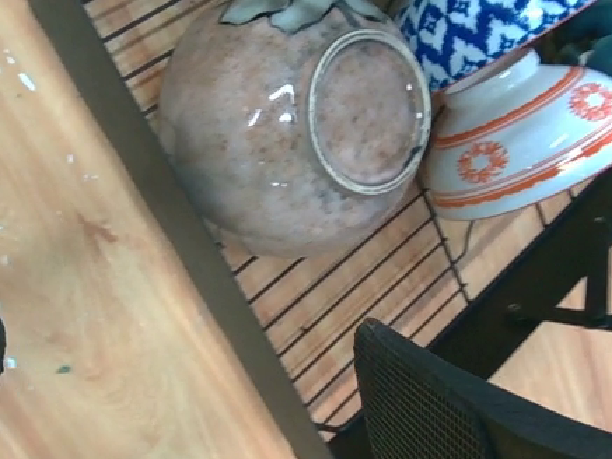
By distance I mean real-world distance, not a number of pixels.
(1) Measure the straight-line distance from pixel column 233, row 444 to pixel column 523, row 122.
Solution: Around 22.4 centimetres.
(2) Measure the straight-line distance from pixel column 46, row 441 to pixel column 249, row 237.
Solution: Around 13.6 centimetres.
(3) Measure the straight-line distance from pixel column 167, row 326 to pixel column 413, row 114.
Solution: Around 15.4 centimetres.
